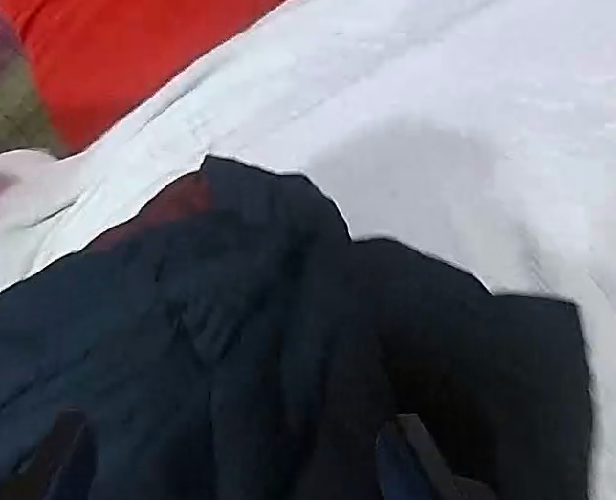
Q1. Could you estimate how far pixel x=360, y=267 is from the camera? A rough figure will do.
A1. 216 mm

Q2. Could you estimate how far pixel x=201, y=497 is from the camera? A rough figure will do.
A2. 179 mm

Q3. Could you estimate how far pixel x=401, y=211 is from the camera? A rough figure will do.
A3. 288 mm

